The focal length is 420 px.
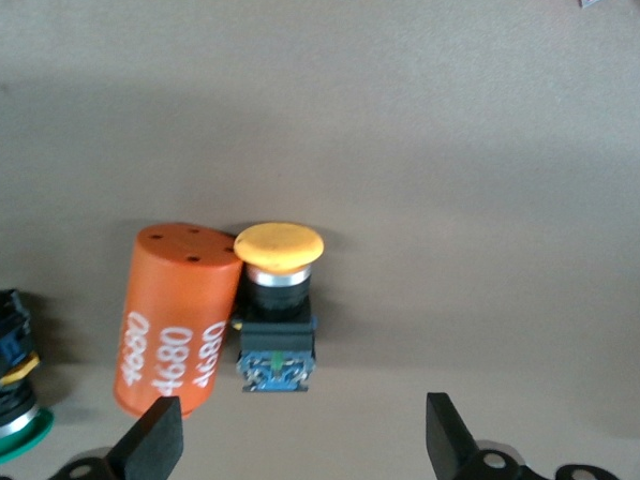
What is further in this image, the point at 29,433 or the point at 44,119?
the point at 29,433

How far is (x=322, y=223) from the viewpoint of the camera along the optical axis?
203 mm

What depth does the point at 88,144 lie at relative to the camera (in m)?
0.18

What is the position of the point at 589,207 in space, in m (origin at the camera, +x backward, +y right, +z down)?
(-0.206, 0.137, -0.017)

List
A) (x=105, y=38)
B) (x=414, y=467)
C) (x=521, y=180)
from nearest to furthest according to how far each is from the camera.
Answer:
(x=105, y=38) → (x=521, y=180) → (x=414, y=467)

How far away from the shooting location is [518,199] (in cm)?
20.3

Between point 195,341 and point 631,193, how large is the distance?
223 millimetres

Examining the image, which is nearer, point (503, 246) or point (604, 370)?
point (503, 246)

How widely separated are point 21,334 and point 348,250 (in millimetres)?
166

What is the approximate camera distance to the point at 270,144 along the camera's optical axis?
188mm

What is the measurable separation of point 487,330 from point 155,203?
18.6 centimetres

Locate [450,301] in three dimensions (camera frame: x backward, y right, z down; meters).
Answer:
(-0.221, 0.071, 0.033)

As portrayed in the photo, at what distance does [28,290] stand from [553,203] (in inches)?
10.43

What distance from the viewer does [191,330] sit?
17.4 cm

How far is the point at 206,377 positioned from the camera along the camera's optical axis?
0.19m

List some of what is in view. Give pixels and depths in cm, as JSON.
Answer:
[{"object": "yellow button", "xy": [277, 306], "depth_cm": 18.7}]

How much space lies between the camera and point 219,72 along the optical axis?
0.579 ft

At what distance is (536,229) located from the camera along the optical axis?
0.687ft
